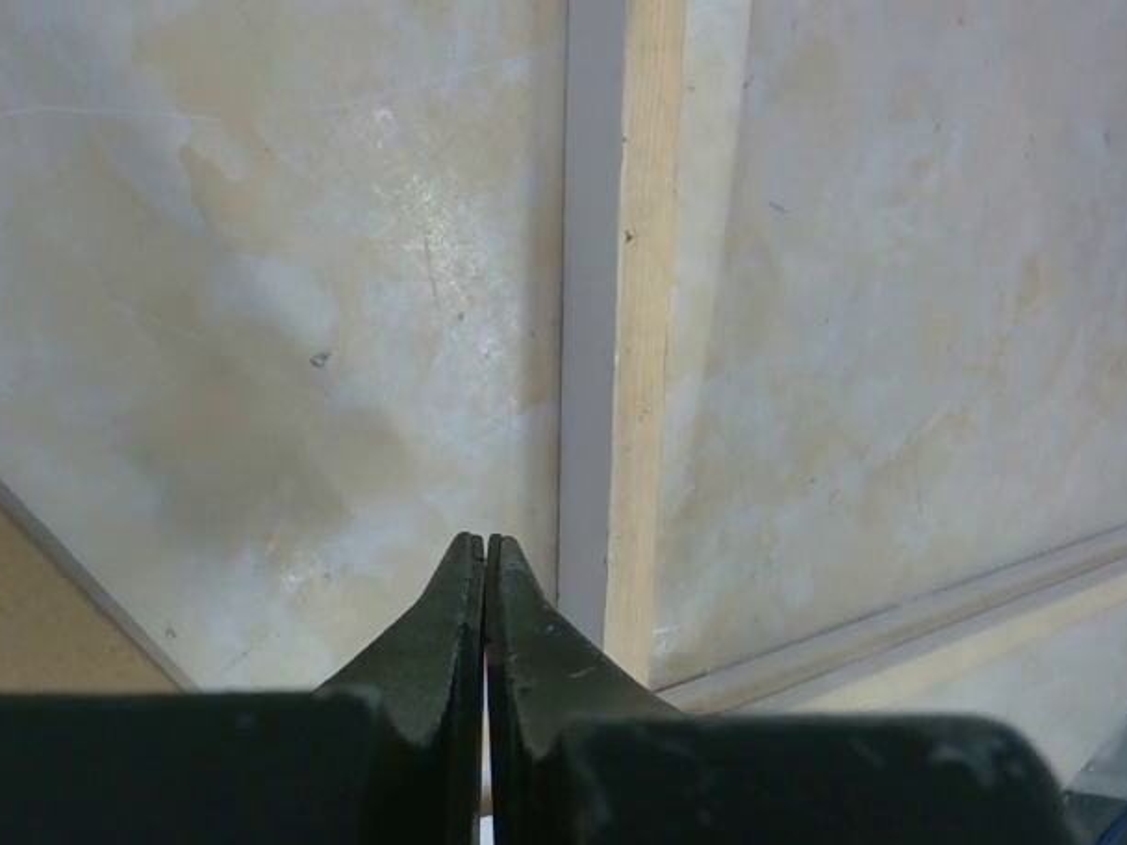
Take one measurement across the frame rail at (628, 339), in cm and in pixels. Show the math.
Actual span ≈ 2.4 cm
Endpoints: (565, 336), (668, 341)
Apparent span = √((668 - 565)² + (341 - 336)²) = 103 px
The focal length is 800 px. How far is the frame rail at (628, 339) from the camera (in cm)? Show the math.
Depth = focal length × actual span / apparent span = 800 × 2.4 / 103 = 18.6 cm
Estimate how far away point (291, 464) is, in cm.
16.7
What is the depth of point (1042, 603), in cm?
31.8
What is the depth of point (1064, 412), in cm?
30.7
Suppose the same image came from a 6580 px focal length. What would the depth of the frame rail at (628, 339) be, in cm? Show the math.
Depth = focal length × actual span / apparent span = 6580 × 2.4 / 103 = 153.3 cm
